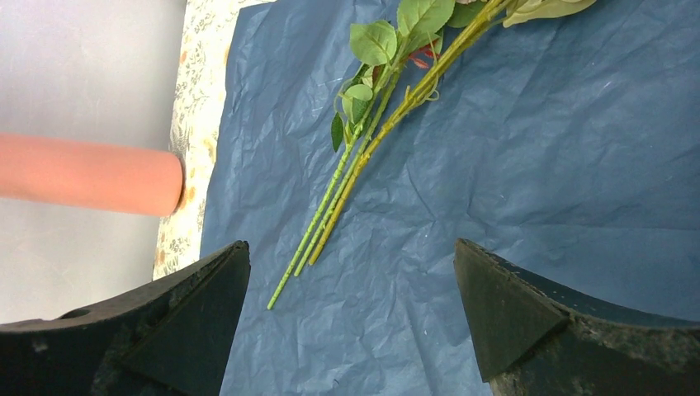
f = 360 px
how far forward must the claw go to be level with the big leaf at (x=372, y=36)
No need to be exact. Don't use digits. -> sixteen centimetres
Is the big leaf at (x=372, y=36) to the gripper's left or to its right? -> right
